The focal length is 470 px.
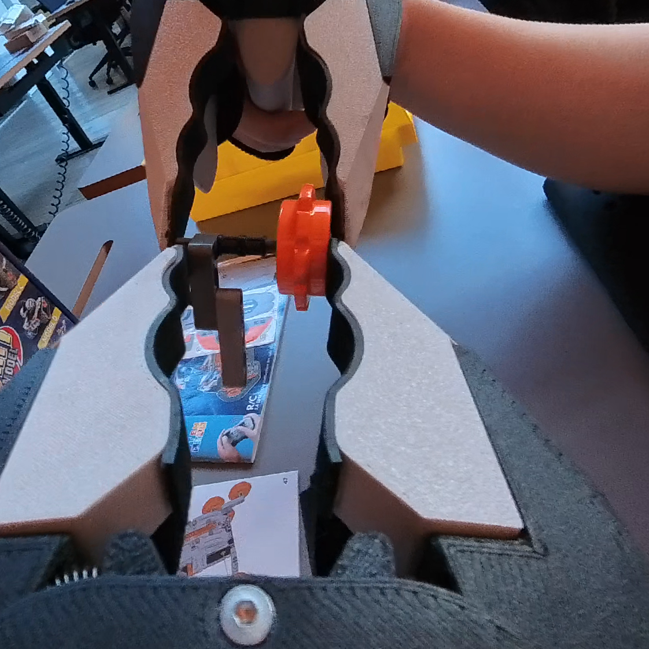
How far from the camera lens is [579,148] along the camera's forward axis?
0.311 metres

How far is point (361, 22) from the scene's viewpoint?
164 mm

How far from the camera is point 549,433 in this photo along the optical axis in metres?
0.296

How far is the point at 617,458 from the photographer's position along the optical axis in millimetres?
278

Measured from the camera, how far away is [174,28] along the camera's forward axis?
6.28 inches

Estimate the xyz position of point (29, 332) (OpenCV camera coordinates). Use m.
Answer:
(-0.239, 0.005, 0.347)

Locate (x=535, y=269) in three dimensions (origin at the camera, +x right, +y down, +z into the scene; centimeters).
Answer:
(15.3, -4.5, 37.3)

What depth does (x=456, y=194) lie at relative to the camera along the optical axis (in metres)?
0.455

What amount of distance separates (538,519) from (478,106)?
0.952 feet

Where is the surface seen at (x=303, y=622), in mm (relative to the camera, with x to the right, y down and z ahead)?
(-3, 31, 52)

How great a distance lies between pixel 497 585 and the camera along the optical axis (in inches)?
2.45

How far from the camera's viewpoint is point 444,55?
0.924 ft

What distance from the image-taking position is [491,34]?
0.921 feet

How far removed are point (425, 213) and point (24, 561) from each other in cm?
43.7
